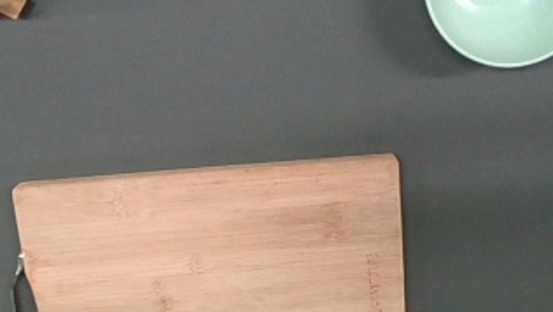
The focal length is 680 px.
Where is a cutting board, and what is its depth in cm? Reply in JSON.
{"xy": [223, 293], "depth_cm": 59.6}
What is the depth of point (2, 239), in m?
0.60
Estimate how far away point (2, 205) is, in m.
0.59
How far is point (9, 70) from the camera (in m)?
0.57
